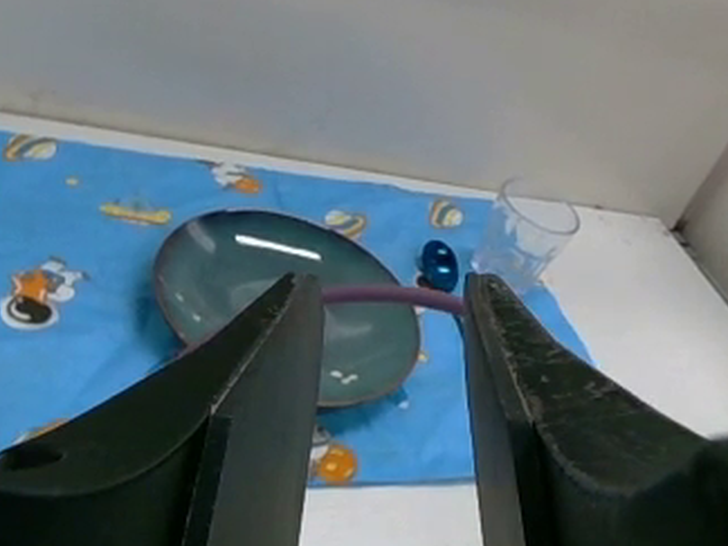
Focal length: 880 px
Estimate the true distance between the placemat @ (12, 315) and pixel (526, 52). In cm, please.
55.8 cm
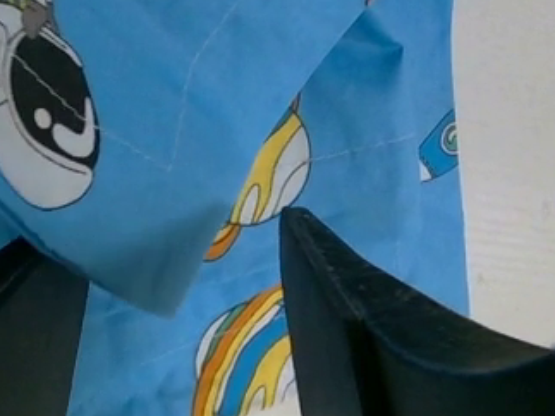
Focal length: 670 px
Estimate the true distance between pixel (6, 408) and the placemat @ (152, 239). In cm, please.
4.9 cm
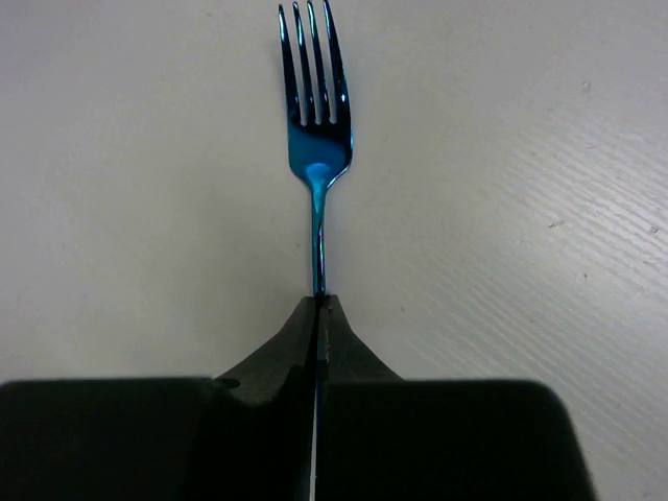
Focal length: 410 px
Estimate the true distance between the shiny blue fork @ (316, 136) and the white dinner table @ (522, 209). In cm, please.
7.4 cm
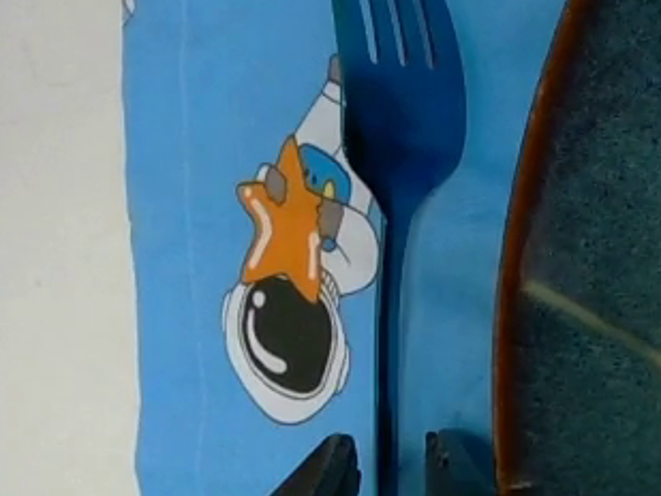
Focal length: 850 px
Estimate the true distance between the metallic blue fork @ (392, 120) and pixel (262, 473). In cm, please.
8.8 cm
